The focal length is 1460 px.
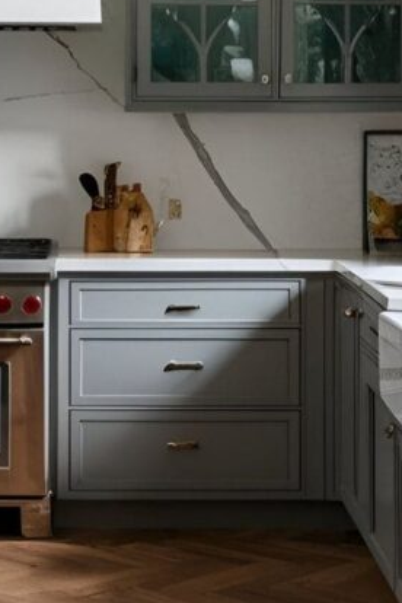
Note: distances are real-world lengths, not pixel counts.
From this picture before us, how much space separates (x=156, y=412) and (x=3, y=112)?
1.24 meters

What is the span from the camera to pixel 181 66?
4.79 meters

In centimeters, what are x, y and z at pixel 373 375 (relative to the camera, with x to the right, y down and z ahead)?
(47, 20, 405)

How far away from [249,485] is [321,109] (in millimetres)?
1252

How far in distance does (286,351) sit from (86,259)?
70cm

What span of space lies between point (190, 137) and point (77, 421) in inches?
44.6

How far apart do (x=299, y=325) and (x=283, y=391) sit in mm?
216

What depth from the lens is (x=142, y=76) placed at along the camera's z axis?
4.78 meters

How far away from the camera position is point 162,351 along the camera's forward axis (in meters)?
4.70

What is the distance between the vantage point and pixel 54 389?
4.71 m

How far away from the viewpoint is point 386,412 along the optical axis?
388 centimetres

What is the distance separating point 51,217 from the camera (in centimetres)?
518

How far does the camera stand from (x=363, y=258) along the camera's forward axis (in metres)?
4.83

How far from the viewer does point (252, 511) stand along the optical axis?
15.8ft

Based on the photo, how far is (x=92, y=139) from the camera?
5.16 metres

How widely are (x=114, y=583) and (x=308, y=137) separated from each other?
5.89 ft

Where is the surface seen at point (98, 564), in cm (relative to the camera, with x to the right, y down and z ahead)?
(-31, 77, 443)

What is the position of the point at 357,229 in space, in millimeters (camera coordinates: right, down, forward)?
(562, -259, 5239)
